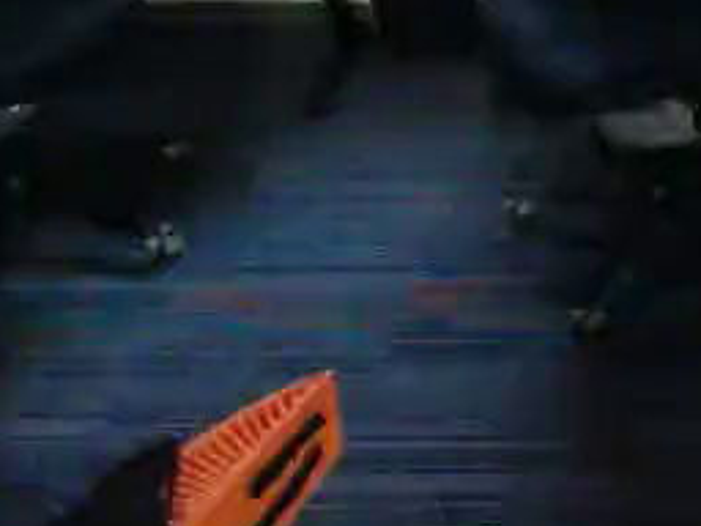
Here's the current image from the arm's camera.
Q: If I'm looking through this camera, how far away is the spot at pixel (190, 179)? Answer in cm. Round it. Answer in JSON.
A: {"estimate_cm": 185}
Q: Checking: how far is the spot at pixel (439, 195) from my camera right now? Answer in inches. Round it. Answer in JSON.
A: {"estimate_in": 64}
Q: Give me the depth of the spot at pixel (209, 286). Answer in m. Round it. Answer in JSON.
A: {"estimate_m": 1.54}
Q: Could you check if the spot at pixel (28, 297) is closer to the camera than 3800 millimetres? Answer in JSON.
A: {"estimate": true}
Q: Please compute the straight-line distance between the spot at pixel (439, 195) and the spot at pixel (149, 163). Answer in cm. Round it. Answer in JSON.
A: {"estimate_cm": 74}
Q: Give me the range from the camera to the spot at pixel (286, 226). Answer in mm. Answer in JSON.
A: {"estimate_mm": 1643}
